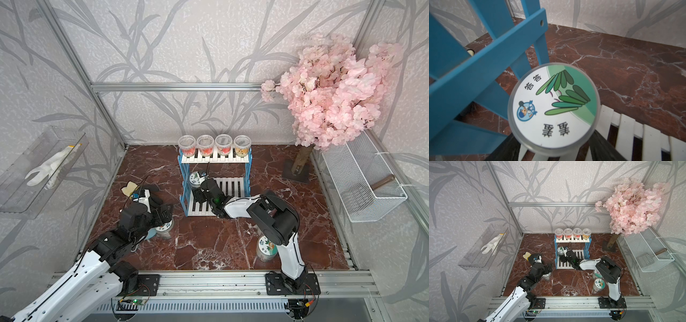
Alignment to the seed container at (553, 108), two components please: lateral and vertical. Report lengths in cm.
0.1 cm to the left; 3.5 cm up.
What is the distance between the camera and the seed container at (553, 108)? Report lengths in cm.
7.5 cm.
